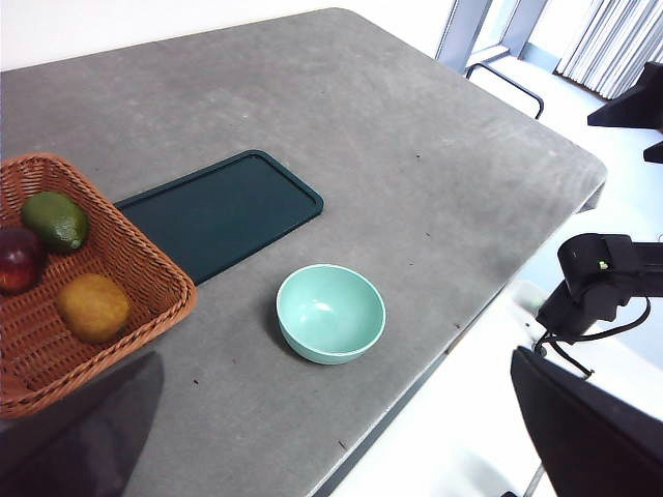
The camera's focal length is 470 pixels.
Q1. How far is pixel [401, 440] from me, looking through this camera in millimetres? Roughly is fine. Answer in JSON.
A1. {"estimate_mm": 490}

Q2. Using depth, how far is pixel [73, 76] from pixel [44, 282] in millimetres? Roughly is fine. Answer in JSON.
A2. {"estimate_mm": 442}

Q3. Pixel [198, 372] closer than 1000 mm to the lens? Answer in JSON.
A3. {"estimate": true}

Q4. Is pixel [73, 76] nearer the camera than pixel [461, 87] is? Answer in JSON.
A4. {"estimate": true}

